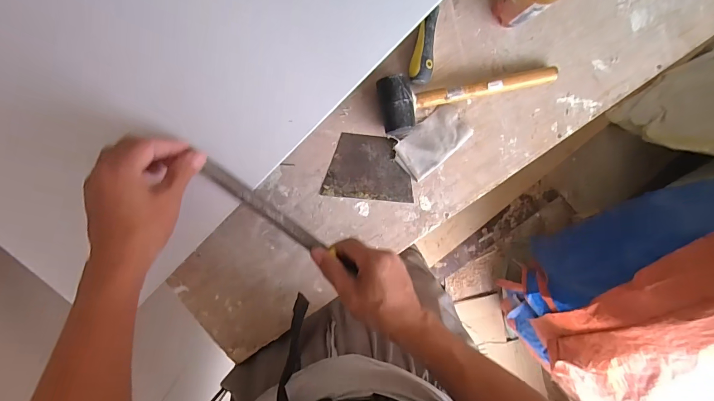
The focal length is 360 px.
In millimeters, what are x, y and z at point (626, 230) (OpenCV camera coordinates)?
(814, 91, 1076)

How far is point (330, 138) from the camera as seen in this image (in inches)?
21.55

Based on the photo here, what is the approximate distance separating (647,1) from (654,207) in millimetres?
688

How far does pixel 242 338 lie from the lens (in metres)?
0.574

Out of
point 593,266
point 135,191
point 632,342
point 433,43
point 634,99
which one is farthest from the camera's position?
point 634,99

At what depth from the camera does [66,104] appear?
47.1 cm

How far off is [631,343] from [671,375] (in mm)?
109

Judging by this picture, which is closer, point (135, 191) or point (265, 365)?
point (135, 191)

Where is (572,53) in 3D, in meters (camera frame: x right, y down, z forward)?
(0.336, -0.229, 0.556)

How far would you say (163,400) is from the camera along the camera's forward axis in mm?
592

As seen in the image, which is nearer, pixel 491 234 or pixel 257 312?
pixel 257 312

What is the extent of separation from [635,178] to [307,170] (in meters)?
1.391

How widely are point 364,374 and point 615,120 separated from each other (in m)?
1.467

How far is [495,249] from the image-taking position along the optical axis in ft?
4.670

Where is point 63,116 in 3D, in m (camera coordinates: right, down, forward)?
(-0.384, -0.110, 0.467)

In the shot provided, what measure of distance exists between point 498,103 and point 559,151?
969 millimetres

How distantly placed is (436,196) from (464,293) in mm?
981

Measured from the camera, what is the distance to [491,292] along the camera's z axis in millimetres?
1427

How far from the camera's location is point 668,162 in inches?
51.34

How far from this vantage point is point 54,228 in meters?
0.471

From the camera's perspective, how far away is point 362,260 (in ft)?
1.354

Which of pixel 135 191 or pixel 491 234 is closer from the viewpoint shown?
pixel 135 191

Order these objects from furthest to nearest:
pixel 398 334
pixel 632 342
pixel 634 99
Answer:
pixel 634 99
pixel 632 342
pixel 398 334
